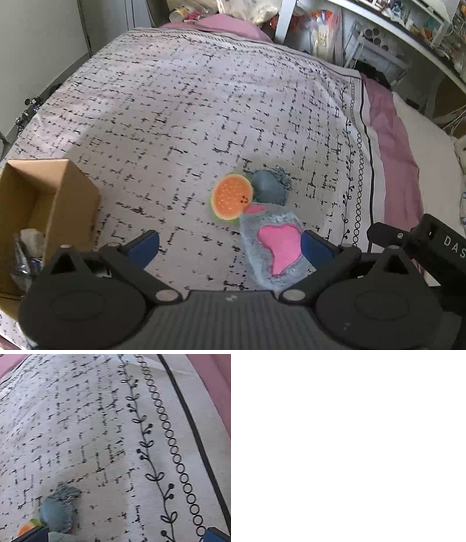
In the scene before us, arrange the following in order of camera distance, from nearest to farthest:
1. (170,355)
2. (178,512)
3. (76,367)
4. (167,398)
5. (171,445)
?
(178,512) < (171,445) < (167,398) < (170,355) < (76,367)

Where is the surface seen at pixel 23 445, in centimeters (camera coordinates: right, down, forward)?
(-16.3, -0.6, 41.4)

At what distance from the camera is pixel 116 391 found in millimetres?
341

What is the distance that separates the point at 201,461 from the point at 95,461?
5.32 inches

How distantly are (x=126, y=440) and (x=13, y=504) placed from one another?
0.218m

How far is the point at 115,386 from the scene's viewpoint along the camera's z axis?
34.8 cm

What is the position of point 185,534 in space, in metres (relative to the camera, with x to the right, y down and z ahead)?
(0.066, 0.082, 0.217)

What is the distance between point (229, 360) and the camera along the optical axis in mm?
244

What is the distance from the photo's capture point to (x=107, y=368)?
1.251 ft

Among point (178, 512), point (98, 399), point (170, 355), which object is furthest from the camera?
point (98, 399)

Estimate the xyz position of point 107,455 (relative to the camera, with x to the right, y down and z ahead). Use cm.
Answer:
(-1.0, 0.9, 30.3)

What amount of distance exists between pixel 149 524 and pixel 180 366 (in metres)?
0.202

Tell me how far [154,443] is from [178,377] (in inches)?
3.72

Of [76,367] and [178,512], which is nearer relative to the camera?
[178,512]

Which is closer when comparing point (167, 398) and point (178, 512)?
point (178, 512)

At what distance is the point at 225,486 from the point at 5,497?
34.9cm

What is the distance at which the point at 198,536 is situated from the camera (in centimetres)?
21.0

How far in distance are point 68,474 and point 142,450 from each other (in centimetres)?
10.8

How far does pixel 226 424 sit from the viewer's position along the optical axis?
0.236 m

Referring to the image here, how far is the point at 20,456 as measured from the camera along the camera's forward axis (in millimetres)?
409

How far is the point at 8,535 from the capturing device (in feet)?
1.150

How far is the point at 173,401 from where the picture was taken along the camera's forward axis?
0.287 m
